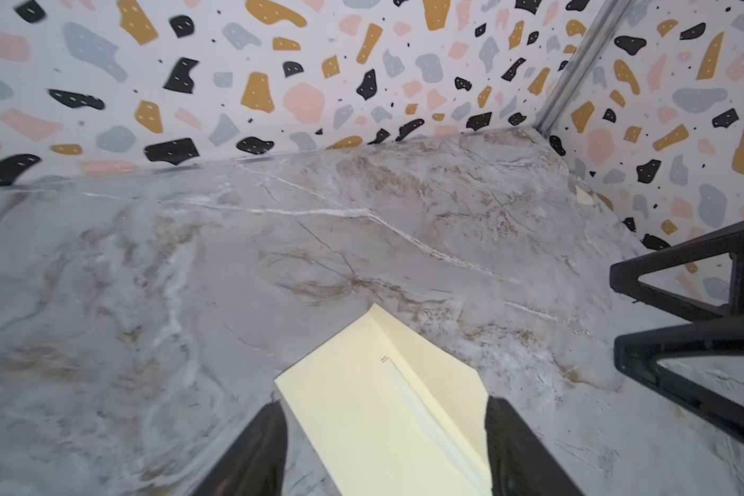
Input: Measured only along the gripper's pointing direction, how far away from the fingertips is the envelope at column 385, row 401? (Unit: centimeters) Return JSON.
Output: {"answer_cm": 16.2}
